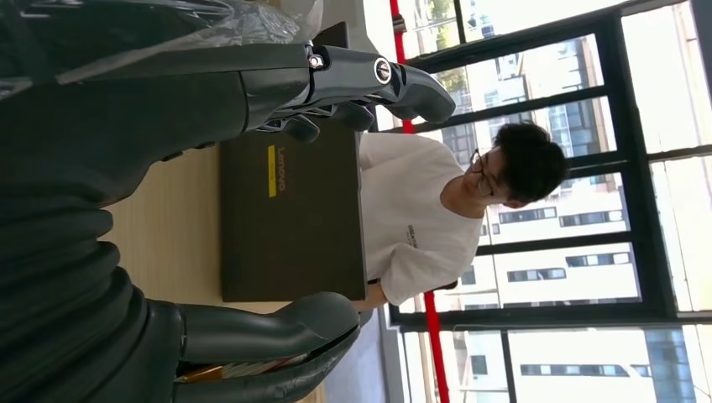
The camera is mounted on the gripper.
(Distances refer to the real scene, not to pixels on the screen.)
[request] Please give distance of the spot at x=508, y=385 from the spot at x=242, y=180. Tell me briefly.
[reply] About 9.8 ft.
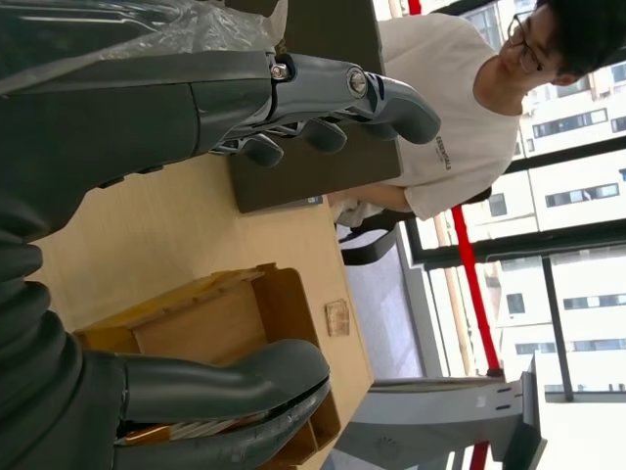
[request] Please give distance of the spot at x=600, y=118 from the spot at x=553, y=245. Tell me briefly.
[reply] About 2.5 ft.
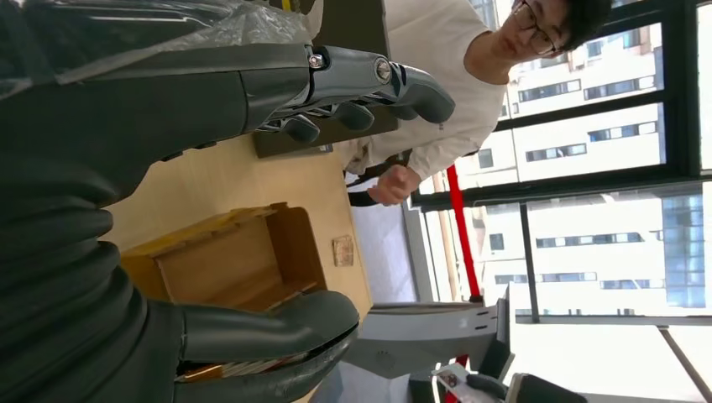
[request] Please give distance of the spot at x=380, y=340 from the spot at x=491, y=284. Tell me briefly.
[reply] About 6.9 ft.
